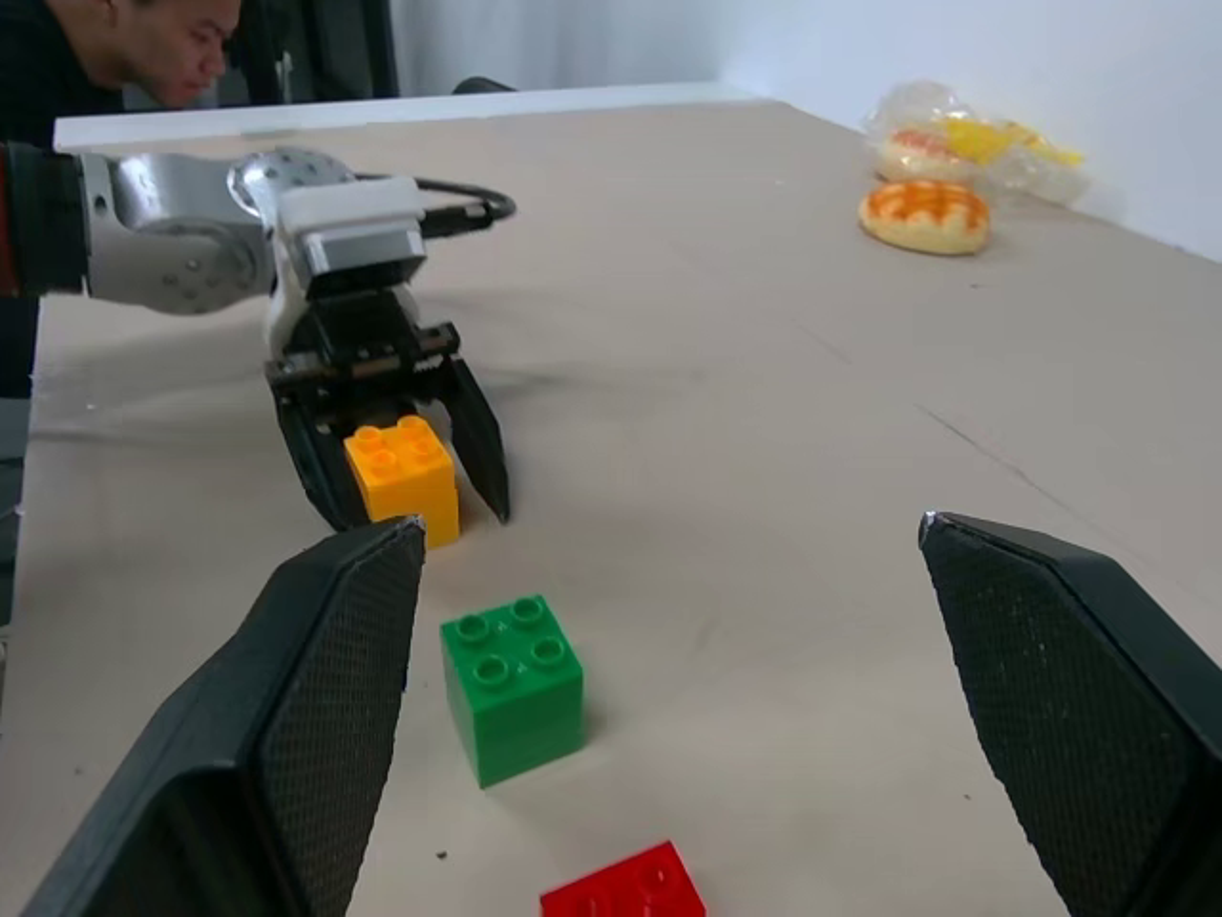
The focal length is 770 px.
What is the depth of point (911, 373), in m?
0.398
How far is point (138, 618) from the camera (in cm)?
24.2
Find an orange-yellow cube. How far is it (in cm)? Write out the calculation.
Position in the image: (401, 463)
Endpoints: (363, 499), (454, 469)
Size in the image = √((454 − 363)² + (499 − 469)²) = 96 px
True size ≈ 3.1 cm
Distance from the camera = focal length × true size / size in the image = 770 × 3.1 / 96 = 24.9 cm
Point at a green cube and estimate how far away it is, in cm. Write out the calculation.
Position in the image: (516, 679)
Endpoints: (488, 611), (543, 762)
Size in the image = √((543 − 488)² + (762 − 611)²) = 161 px
True size ≈ 4.3 cm
Distance from the camera = focal length × true size / size in the image = 770 × 4.3 / 161 = 20.6 cm
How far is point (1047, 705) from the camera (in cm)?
7.5
